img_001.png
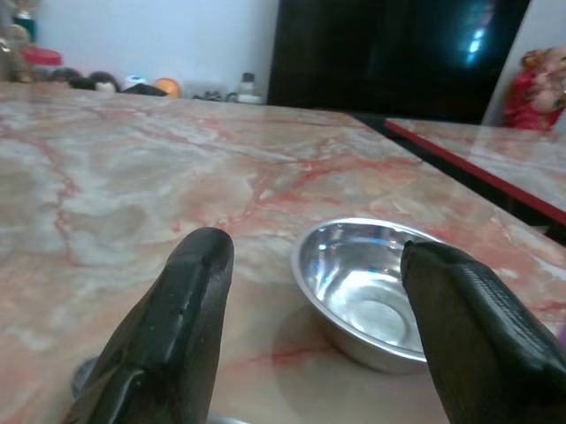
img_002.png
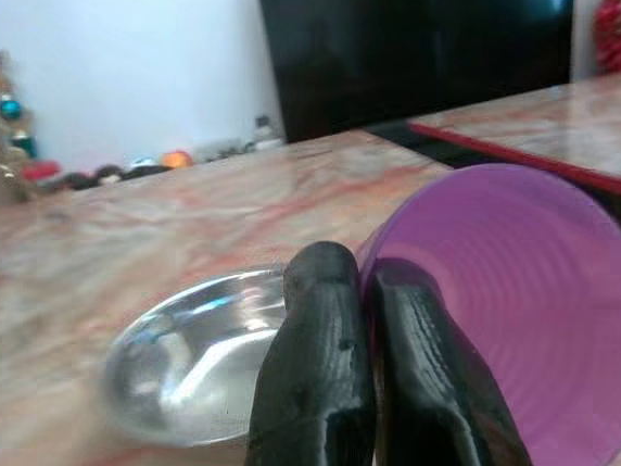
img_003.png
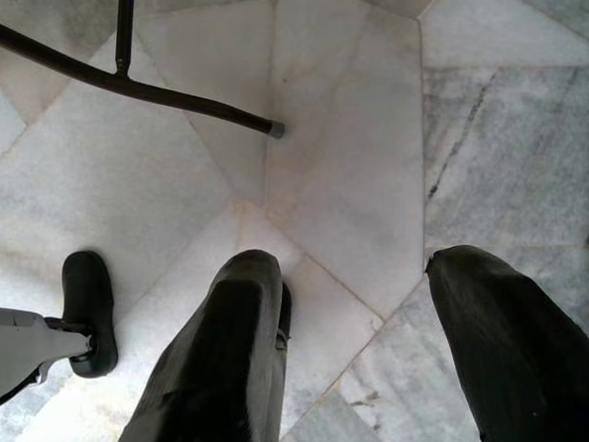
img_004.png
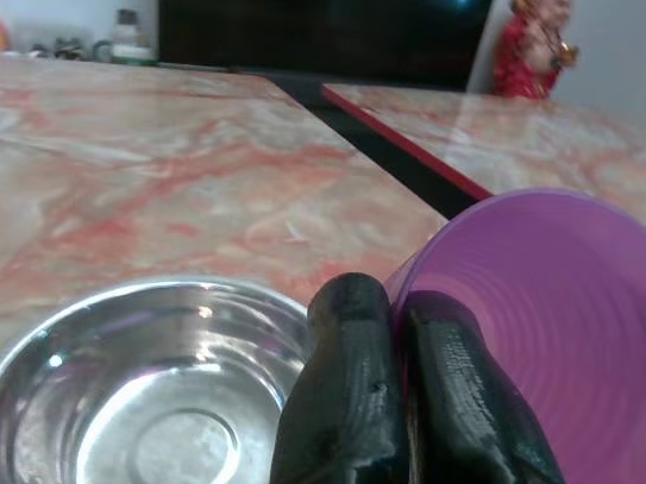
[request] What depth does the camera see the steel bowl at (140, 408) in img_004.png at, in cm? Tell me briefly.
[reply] Depth: 22.7 cm.
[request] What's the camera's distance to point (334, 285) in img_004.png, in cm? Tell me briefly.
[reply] Depth: 9.6 cm.
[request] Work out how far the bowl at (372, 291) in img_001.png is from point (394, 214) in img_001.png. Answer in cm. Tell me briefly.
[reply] roughly 17.8 cm
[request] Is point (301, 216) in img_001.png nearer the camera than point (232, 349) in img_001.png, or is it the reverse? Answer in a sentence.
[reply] Point (232, 349) in img_001.png is closest.
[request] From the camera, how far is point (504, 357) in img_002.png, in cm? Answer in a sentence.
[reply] I'd say 13.3 cm.
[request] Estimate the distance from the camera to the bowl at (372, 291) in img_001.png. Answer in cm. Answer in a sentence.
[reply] I'd estimate 28.4 cm.
